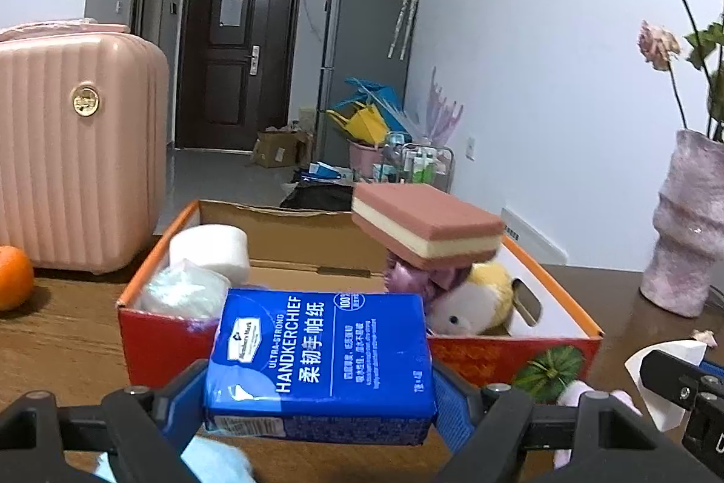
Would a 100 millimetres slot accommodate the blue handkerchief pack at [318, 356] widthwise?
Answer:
yes
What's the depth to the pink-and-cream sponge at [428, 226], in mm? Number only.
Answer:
271
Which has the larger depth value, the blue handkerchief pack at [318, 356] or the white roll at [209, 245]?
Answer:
white roll
